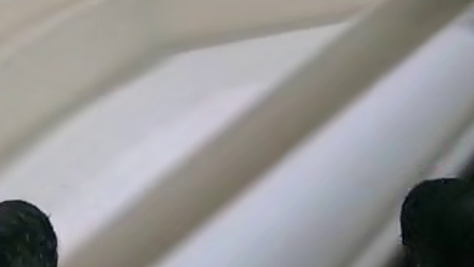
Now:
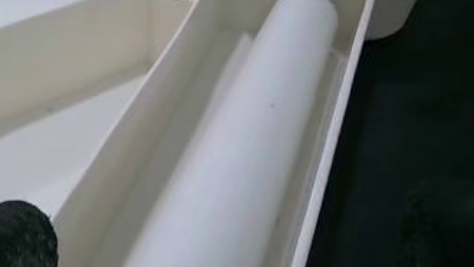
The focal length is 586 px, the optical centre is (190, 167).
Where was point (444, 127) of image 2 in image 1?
out of view
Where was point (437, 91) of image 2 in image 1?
out of view
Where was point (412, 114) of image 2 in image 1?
out of view
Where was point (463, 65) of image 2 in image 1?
out of view
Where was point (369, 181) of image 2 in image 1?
out of view
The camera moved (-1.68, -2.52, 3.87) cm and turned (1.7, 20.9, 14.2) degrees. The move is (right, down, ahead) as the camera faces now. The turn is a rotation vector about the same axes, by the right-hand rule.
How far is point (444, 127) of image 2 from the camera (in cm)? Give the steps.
Match in image 1: out of view, so can't triangulate
Depth by eye ≈ 21.1 cm
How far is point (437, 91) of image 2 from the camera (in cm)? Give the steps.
Match in image 1: out of view, so can't triangulate
Depth by eye ≈ 22.4 cm
